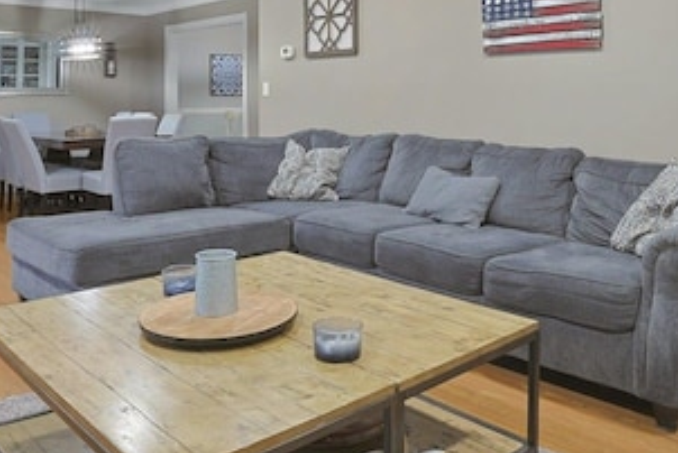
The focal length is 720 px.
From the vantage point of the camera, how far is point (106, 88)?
9.15 metres

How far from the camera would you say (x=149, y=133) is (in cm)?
675

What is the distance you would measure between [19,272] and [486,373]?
7.94 feet

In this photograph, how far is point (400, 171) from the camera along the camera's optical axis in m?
4.21

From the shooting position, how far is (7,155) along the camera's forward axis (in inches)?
267

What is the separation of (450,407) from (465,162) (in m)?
1.73

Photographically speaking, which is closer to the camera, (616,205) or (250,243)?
(616,205)

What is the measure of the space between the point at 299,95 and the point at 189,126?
12.3 feet

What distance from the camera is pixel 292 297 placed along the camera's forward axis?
236 cm

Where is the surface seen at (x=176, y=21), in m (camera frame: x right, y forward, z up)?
(-2.01, 8.82, 2.56)

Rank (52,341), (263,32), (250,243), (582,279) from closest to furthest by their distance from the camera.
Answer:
(52,341)
(582,279)
(250,243)
(263,32)

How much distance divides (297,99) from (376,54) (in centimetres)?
96

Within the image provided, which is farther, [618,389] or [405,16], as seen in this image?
[405,16]

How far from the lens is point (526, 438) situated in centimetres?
229

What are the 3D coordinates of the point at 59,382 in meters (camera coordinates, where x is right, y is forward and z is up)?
(-0.63, 1.72, -0.35)

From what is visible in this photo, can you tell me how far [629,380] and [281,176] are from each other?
2575 millimetres

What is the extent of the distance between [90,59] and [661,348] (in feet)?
25.6

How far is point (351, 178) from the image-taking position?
4498mm

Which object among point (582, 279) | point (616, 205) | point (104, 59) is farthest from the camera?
point (104, 59)

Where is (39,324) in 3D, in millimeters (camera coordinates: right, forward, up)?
(-848, 2137, -268)

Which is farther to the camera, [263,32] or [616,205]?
[263,32]

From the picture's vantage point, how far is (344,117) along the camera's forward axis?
5.14 meters

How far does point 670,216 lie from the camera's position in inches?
109
